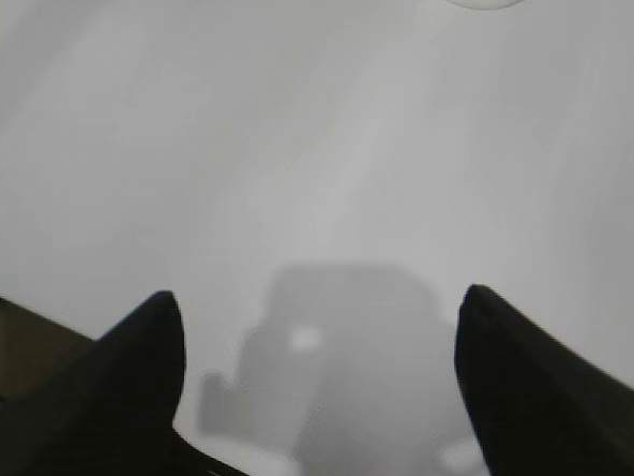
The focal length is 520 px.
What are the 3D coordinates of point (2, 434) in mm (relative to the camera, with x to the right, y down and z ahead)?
(-41, 25, 70)

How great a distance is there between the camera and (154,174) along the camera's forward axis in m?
0.300

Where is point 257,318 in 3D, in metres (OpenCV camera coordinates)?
(-0.030, 0.040, 0.265)

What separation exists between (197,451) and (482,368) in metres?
0.182

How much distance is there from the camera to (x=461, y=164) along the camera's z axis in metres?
0.297

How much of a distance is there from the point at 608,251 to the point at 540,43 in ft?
0.471

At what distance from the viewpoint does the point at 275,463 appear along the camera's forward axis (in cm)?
23.9

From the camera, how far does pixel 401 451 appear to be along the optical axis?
0.239 m

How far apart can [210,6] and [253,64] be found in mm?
59

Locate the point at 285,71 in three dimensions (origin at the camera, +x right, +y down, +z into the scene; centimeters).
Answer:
(-2.0, -10.4, 32.6)

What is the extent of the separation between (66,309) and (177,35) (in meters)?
0.184

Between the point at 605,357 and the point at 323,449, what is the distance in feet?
0.461

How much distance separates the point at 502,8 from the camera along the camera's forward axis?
34.5 centimetres

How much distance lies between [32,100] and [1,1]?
9.3cm

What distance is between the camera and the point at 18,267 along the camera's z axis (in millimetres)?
281

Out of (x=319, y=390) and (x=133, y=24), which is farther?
(x=133, y=24)

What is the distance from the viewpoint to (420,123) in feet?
1.013

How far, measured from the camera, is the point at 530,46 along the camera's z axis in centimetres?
33.0

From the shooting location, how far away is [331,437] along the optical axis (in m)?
0.242
